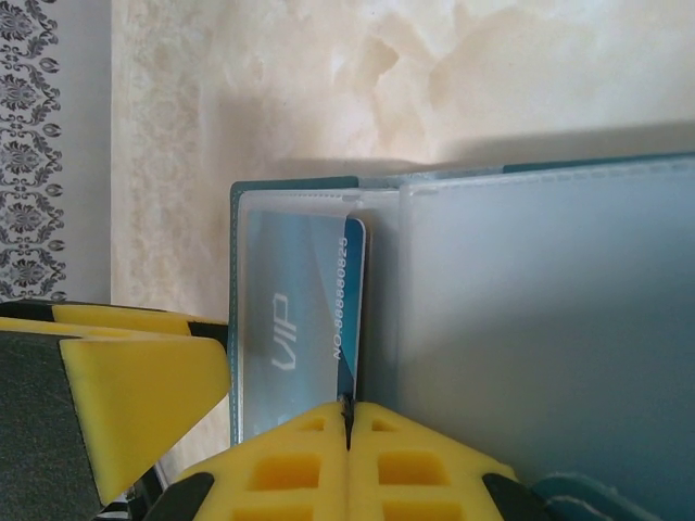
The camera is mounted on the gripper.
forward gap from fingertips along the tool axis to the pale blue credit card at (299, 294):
0.037 meters
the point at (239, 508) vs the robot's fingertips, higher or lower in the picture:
lower
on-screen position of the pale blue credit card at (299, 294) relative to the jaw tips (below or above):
above
